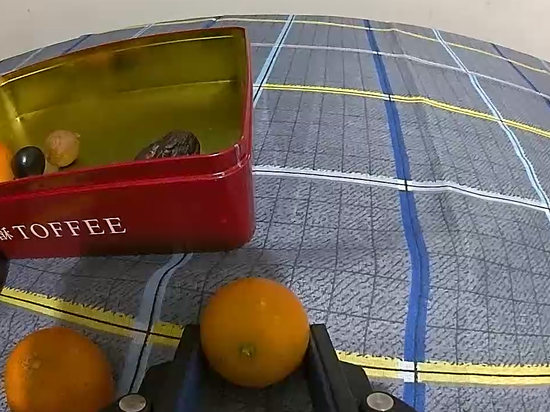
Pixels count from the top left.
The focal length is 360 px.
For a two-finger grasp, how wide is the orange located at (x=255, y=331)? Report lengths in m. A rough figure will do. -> 0.03 m
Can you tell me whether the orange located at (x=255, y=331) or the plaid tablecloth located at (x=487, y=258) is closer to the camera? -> the orange
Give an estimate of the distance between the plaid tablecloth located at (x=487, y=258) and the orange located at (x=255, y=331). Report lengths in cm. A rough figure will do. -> 13 cm
